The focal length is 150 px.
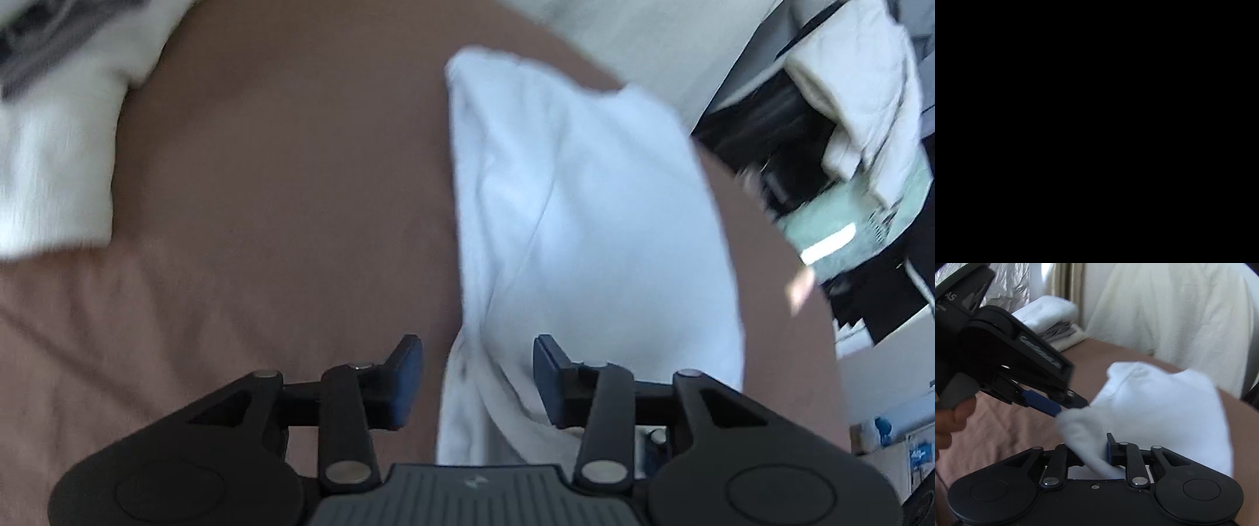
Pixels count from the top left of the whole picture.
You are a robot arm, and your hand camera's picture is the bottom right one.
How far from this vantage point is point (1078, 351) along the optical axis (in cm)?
38.0

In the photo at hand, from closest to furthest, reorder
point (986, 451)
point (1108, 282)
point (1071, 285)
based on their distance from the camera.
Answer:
point (986, 451) → point (1108, 282) → point (1071, 285)

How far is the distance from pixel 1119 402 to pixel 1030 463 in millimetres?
173

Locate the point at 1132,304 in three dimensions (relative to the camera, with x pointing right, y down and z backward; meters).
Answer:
(0.156, -0.421, -0.523)

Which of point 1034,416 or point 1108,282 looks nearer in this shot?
point 1034,416

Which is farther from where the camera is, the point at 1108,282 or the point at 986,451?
the point at 1108,282

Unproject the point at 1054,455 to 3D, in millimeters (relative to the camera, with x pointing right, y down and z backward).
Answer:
(-23, 29, -80)

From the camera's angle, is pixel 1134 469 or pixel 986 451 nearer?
pixel 1134 469

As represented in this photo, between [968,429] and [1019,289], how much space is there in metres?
1.047

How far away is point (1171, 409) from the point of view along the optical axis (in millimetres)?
209

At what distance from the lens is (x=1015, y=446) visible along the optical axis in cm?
17.1

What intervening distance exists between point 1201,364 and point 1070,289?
35.92 inches

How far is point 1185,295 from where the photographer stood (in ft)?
1.272

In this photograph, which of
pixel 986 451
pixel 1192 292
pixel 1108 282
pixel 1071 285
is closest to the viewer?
pixel 986 451

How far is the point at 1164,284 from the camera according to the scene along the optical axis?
39.9 centimetres

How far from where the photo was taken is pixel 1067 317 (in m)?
0.354

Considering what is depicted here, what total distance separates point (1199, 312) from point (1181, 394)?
454mm

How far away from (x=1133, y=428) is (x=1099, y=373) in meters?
0.150

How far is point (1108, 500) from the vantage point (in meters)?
0.048

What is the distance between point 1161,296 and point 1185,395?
1.508ft

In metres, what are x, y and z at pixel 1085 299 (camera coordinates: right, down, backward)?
(-0.062, -0.711, -0.841)

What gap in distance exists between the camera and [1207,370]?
1.559 feet

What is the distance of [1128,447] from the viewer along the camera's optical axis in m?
0.093
